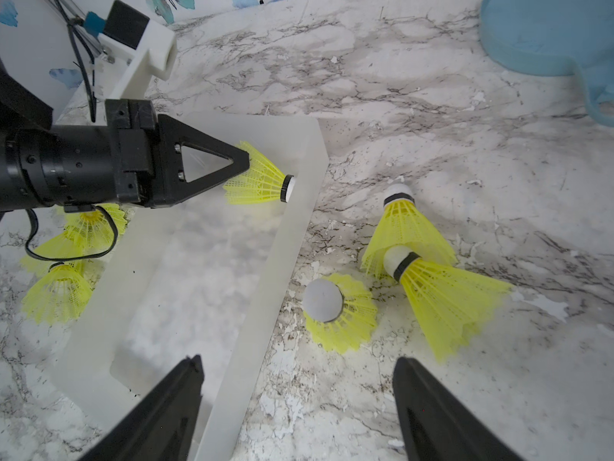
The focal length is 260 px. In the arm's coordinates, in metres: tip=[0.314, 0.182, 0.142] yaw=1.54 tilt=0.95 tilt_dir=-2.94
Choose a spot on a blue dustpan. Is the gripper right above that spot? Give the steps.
Blue dustpan: pixel (545, 37)
Going straight down, the gripper lands at: (342, 369)
Gap right in the picture ≈ 0.221 m
Gap up in the picture ≈ 0.270 m
Picture right, in the arm's axes = (cos(yaw), sin(yaw)) = (cos(1.54), sin(1.54)) = (0.031, 1.000)
Picture up, in the arm's axes = (-sin(yaw), cos(yaw)) = (-1.000, 0.031)
Move = gap right × picture right + gap up × picture up = 0.221 × (0.031, 1.000) + 0.270 × (-1.000, 0.031) = (-0.263, 0.229) m
Target = tip + move = (0.314, 0.182) + (-0.263, 0.229) = (0.051, 0.411) m
Length of the move = √((-0.263)² + 0.229²) = 0.349 m
Lined up (within 0.02 m)? 0.349 ≥ 0.02, so no
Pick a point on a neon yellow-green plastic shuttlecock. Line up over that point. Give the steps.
Neon yellow-green plastic shuttlecock: pixel (338, 306)
Going straight down, the gripper lands at: (342, 369)
Gap right in the picture ≈ 0.010 m
Gap up in the picture ≈ 0.034 m
Picture right, in the arm's axes = (cos(yaw), sin(yaw)) = (cos(1.54), sin(1.54)) = (0.031, 1.000)
Picture up, in the arm's axes = (-sin(yaw), cos(yaw)) = (-1.000, 0.031)
Move = gap right × picture right + gap up × picture up = 0.010 × (0.031, 1.000) + 0.034 × (-1.000, 0.031) = (-0.034, 0.011) m
Target = tip + move = (0.314, 0.182) + (-0.034, 0.011) = (0.280, 0.193) m
Length of the move = √((-0.034)² + 0.011²) = 0.036 m
Lined up already (within 0.02 m)? 0.036 ≥ 0.02, so no
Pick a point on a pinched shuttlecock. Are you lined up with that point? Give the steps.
Pinched shuttlecock: pixel (453, 296)
Going straight down, the gripper lands at: (342, 369)
Gap right in the picture ≈ 0.082 m
Gap up in the picture ≈ 0.041 m
Picture right, in the arm's axes = (cos(yaw), sin(yaw)) = (cos(1.54), sin(1.54)) = (0.031, 1.000)
Picture up, in the arm's axes = (-sin(yaw), cos(yaw)) = (-1.000, 0.031)
Move = gap right × picture right + gap up × picture up = 0.082 × (0.031, 1.000) + 0.041 × (-1.000, 0.031) = (-0.038, 0.083) m
Target = tip + move = (0.314, 0.182) + (-0.038, 0.083) = (0.276, 0.265) m
Length of the move = √((-0.038)² + 0.083²) = 0.091 m
Lined up (within 0.02 m)? 0.091 ≥ 0.02, so no
